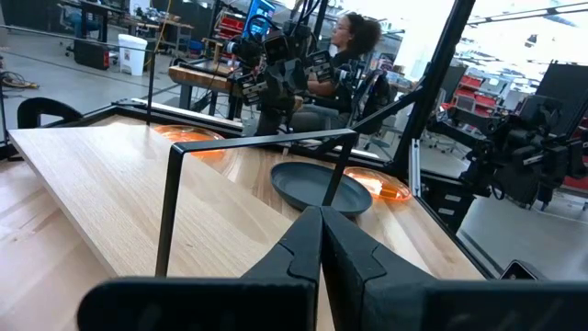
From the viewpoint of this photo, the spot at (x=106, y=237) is 277 millimetres away.
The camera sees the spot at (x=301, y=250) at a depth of 70 millimetres.
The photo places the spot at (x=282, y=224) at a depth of 373 millimetres.
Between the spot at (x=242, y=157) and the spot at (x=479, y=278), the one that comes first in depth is the spot at (x=479, y=278).
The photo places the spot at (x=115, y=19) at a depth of 4423 millimetres.
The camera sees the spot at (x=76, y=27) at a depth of 4468 millimetres.
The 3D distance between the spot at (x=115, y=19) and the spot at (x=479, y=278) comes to 5523 millimetres.
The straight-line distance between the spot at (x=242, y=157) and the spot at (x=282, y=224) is 324 millimetres.
